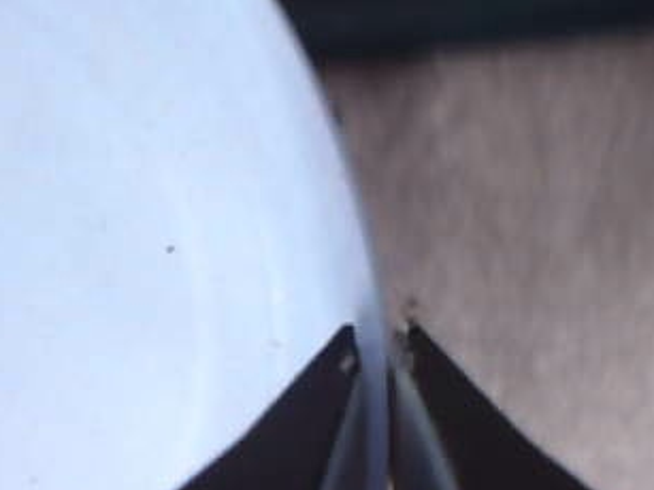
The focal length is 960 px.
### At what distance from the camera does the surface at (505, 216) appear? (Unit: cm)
24.0 cm

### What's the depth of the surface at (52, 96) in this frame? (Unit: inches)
6.4 in

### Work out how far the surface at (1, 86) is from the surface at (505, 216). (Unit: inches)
5.0 in

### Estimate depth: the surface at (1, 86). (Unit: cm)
16.6 cm

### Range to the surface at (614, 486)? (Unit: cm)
22.7 cm

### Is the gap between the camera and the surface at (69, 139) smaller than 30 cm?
yes

